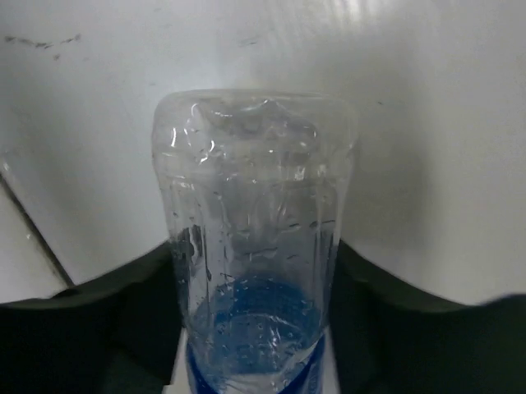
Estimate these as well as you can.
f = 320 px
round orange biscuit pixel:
Can't see any round orange biscuit
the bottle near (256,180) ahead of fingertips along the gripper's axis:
0.008 metres
